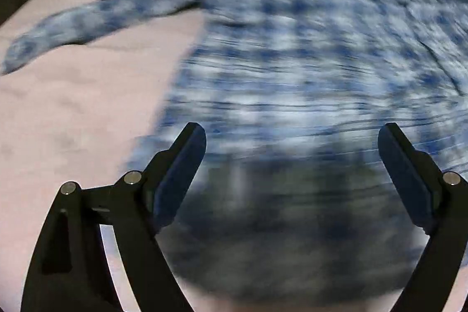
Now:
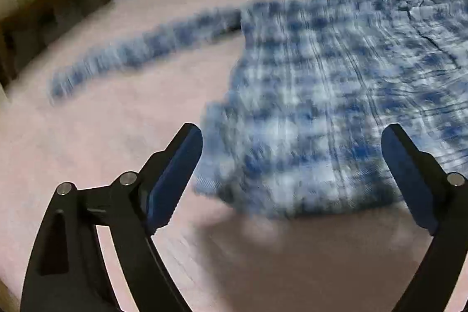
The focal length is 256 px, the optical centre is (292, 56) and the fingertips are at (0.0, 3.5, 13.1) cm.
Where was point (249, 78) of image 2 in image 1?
[203, 69]
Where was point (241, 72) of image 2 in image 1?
[195, 59]
